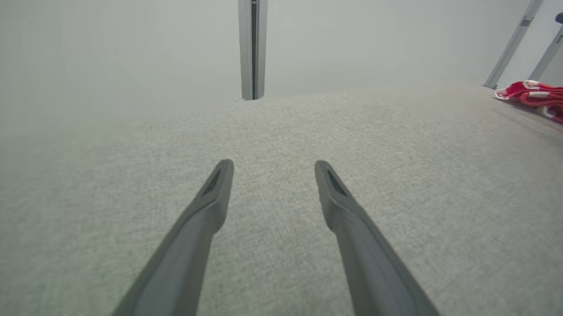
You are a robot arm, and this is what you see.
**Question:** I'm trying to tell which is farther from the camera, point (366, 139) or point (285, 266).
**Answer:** point (366, 139)

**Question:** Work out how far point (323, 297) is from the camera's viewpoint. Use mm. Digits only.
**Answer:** 98

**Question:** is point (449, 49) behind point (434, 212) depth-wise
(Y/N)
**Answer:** Y

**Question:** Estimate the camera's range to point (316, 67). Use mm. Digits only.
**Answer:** 622

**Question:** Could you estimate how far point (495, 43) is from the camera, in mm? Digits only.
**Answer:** 847

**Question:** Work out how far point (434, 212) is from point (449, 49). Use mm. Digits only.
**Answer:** 919

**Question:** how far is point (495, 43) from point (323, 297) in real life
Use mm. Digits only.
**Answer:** 1266

